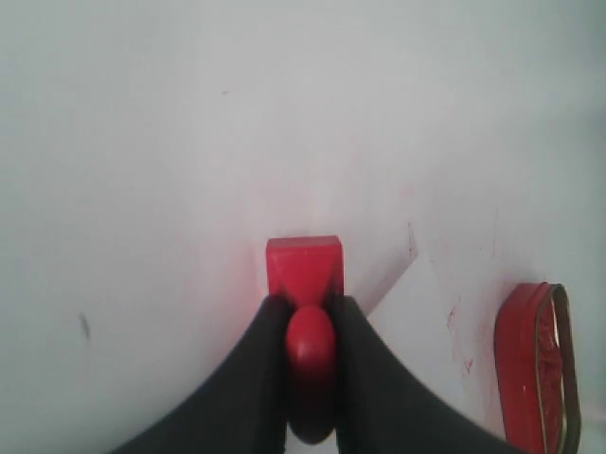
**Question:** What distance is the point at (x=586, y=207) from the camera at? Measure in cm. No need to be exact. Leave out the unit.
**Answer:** 50

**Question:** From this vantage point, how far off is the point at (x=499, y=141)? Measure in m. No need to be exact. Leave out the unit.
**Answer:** 0.31

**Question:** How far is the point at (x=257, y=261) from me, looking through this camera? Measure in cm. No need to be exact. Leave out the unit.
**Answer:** 15

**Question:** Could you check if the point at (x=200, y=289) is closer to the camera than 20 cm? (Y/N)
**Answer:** Y.

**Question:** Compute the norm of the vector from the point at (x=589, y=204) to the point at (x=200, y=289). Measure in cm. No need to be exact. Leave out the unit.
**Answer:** 51

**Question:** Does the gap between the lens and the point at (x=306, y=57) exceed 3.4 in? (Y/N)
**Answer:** Y.

